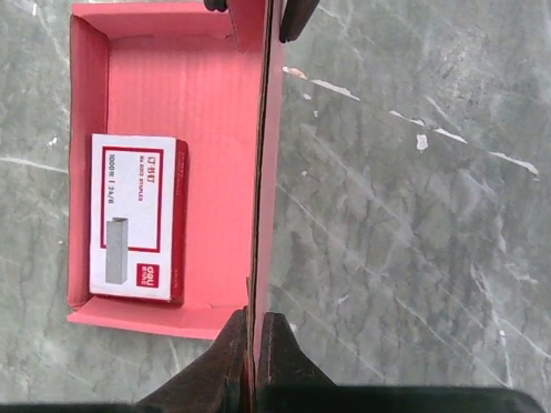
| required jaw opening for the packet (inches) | 1.5 |
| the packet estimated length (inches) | 2.6 |
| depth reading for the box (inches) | 8.3 |
